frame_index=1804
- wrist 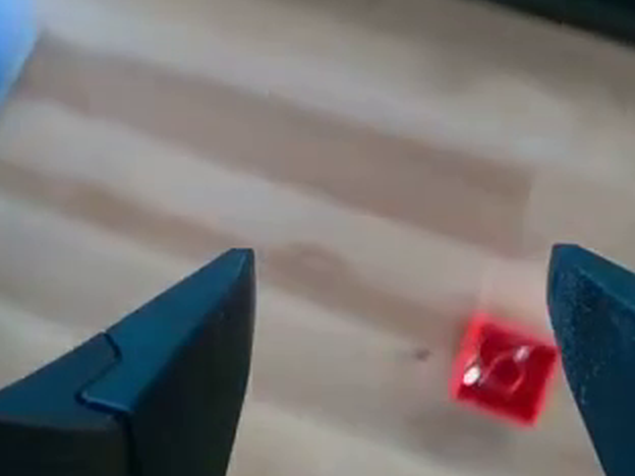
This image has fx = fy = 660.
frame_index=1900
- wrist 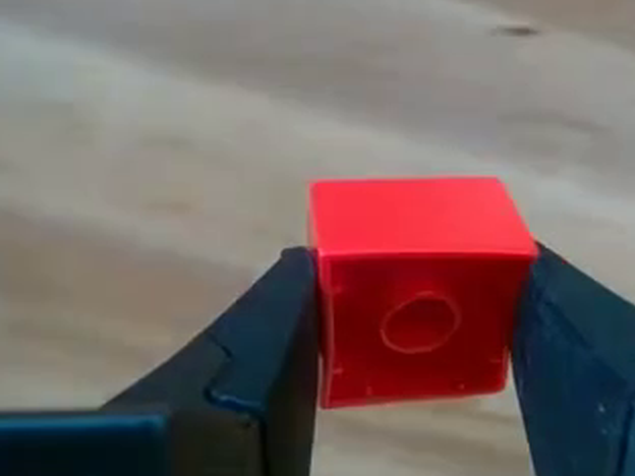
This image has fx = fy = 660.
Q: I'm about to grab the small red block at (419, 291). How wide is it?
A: 2.9 centimeters
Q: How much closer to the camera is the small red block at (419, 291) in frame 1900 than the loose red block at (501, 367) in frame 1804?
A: 15.9 centimeters
